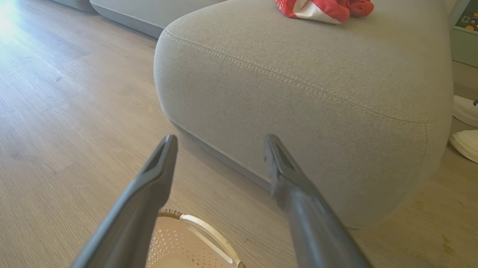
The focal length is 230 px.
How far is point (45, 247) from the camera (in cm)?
44.6
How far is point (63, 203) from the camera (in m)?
0.52
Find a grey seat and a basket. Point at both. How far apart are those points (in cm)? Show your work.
Grey seat: at (302, 76), depth ≈ 33.4 cm
Basket: at (192, 248), depth ≈ 39.8 cm
Difference across the image ≈ 34.5 cm
Depth difference = 39.8 - 33.4 = 6.4 cm
Total distance = sqrt(difference across the image^2 + depth difference^2) = sqrt(34.5^2 + 6.4^2) = 35.1 cm
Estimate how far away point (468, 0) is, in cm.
102.6
